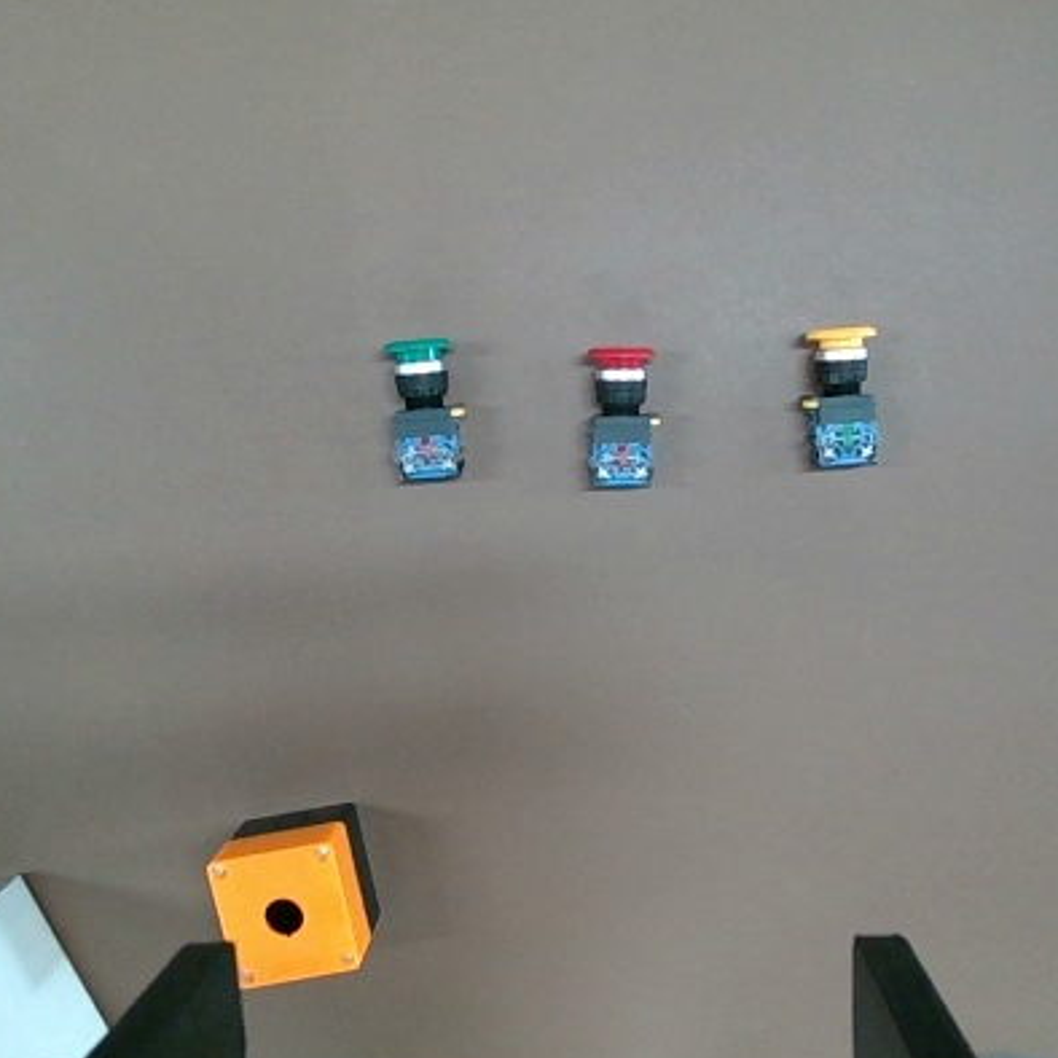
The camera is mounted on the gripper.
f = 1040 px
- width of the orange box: 0.09 metres
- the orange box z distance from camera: 0.58 metres
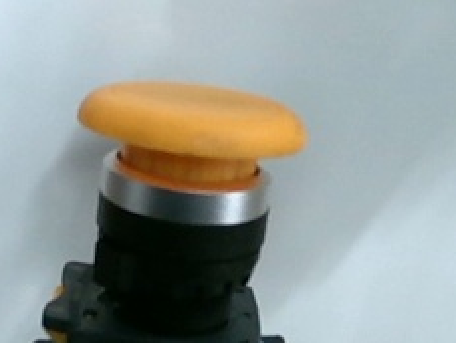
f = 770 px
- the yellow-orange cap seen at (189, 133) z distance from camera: 0.13 metres
